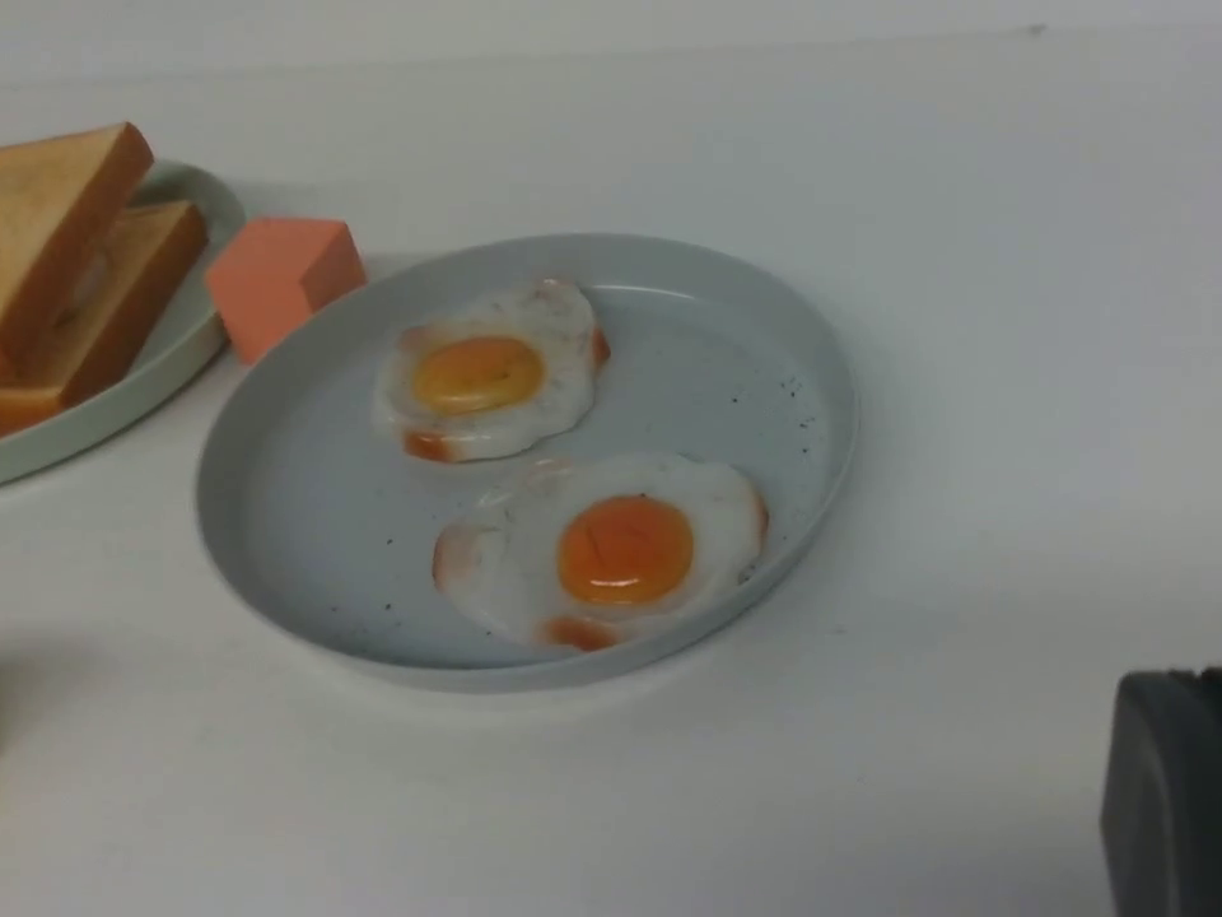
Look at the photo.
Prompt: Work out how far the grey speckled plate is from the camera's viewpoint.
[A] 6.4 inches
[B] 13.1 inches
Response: [B]

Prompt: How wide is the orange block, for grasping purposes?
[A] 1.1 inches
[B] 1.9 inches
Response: [B]

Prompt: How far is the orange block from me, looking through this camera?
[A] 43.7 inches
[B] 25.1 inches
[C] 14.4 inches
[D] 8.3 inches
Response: [C]

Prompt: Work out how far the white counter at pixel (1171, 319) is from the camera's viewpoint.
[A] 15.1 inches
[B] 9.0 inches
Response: [A]

